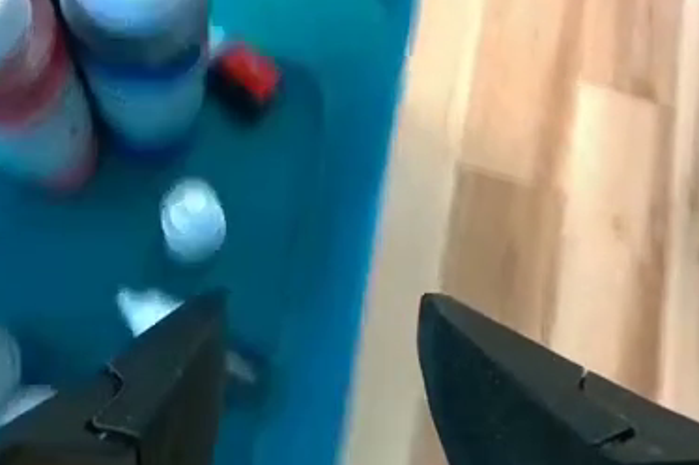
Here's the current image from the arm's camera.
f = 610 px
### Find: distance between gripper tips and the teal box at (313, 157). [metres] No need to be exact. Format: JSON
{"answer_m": 0.11}

